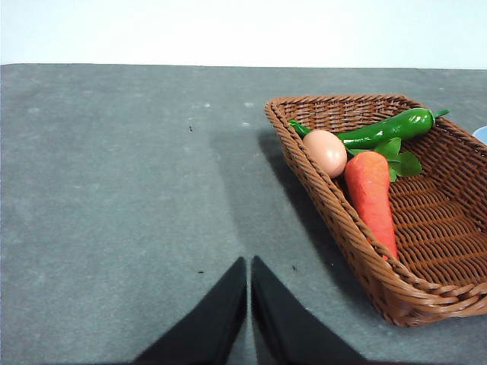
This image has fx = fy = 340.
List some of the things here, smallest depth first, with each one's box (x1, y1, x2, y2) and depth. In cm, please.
- orange carrot: [345, 151, 398, 259]; 31.3 cm
- brown wicker basket: [266, 94, 487, 326]; 33.6 cm
- brown egg: [303, 129, 347, 178]; 34.8 cm
- green chili pepper: [336, 108, 449, 148]; 38.9 cm
- green chili pepper: [288, 119, 312, 138]; 40.3 cm

